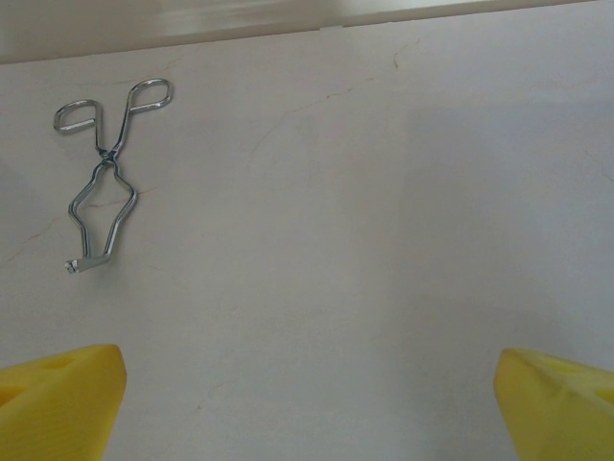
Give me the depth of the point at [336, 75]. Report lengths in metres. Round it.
0.31

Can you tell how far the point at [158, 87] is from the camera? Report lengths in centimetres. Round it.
34

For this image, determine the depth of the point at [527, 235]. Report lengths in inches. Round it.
7

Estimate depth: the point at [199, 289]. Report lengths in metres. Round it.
0.20

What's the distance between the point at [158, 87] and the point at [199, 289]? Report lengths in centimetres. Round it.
23

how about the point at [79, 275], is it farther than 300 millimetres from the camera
no

